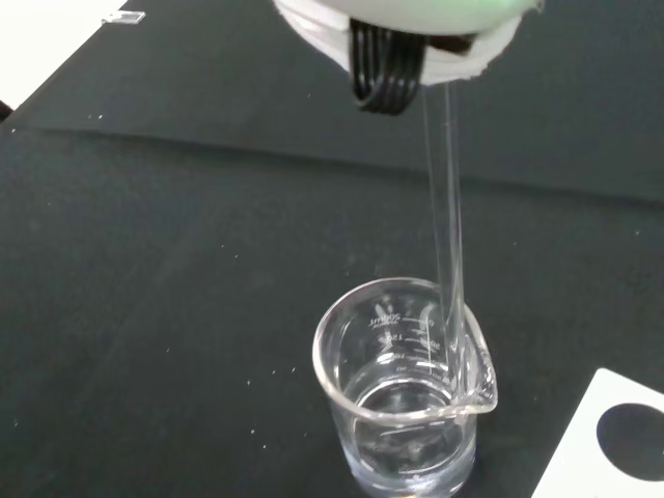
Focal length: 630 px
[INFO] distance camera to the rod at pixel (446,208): 425 mm.
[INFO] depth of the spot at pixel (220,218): 451 mm.
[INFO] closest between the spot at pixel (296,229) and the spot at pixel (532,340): The spot at pixel (532,340).
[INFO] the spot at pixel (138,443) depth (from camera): 345 mm.
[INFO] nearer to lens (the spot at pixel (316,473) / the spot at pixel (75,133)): The spot at pixel (316,473).
